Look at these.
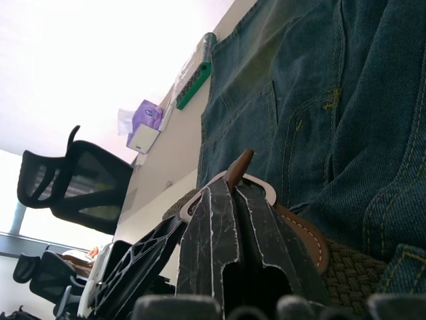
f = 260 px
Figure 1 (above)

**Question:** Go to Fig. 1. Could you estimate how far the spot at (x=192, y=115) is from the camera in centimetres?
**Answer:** The depth is 51.8 cm.

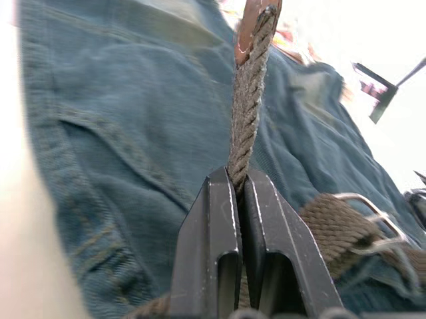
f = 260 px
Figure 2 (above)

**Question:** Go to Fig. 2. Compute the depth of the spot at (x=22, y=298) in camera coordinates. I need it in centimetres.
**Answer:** Estimated at 9.2 cm.

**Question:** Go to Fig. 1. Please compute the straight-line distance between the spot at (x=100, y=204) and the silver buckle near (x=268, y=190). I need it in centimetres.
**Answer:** Best guess: 113.3 cm.

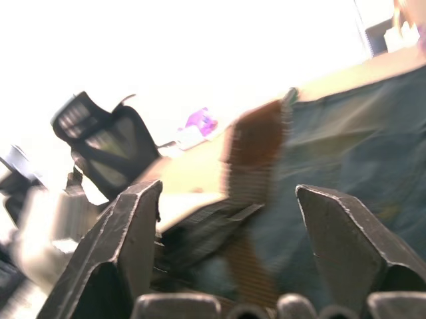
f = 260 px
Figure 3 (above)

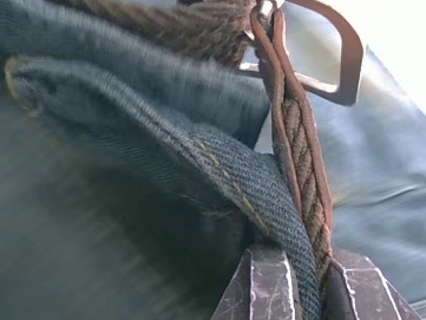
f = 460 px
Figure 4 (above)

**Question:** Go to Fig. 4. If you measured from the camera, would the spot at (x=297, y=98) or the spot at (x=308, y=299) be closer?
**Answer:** The spot at (x=308, y=299) is the nearer one.

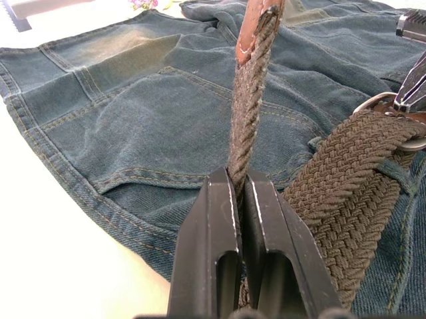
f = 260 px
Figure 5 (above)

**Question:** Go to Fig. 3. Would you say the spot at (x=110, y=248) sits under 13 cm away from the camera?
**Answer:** Yes

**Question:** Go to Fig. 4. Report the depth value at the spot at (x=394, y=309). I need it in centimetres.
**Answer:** Close to 6.7 cm.

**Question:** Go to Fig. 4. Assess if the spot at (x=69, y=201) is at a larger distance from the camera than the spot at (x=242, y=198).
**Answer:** Yes

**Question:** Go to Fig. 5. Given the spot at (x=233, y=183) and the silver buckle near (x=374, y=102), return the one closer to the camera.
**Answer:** The spot at (x=233, y=183) is closest.

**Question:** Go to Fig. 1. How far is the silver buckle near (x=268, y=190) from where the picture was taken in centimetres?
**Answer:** Roughly 12.2 cm.

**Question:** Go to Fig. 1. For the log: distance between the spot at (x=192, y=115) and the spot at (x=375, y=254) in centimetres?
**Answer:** I'd say 43.5 cm.

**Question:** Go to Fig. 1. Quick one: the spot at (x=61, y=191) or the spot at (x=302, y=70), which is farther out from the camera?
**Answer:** The more distant is the spot at (x=61, y=191).

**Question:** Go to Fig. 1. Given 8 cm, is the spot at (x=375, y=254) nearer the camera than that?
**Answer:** No

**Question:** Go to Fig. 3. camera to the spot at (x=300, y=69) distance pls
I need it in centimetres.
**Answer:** Estimated at 81.9 cm.

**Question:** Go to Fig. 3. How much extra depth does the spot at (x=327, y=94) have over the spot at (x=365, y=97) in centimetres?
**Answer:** About 10.4 cm.

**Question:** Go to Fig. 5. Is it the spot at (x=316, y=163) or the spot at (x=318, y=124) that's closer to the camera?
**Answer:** That would be the spot at (x=316, y=163).

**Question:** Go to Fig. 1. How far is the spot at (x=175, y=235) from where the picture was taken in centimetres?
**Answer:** Roughly 13.8 cm from the viewpoint.

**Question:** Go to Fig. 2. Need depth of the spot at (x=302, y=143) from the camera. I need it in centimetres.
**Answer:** I'd say 28.5 cm.

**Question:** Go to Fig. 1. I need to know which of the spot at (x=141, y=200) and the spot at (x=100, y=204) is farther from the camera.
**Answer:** The spot at (x=100, y=204) is the more distant one.

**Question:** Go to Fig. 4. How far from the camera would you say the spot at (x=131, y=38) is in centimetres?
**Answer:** I'd estimate 11.1 cm.

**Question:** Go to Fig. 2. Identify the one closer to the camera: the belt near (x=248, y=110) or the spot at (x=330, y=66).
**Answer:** That would be the belt near (x=248, y=110).

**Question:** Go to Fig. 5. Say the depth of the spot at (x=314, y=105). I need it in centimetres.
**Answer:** Somewhere near 19.4 cm.

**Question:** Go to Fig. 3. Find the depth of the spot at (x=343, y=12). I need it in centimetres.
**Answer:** Maybe 67.4 cm.

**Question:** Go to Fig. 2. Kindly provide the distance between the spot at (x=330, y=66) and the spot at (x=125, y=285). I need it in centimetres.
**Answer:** About 55.2 cm apart.

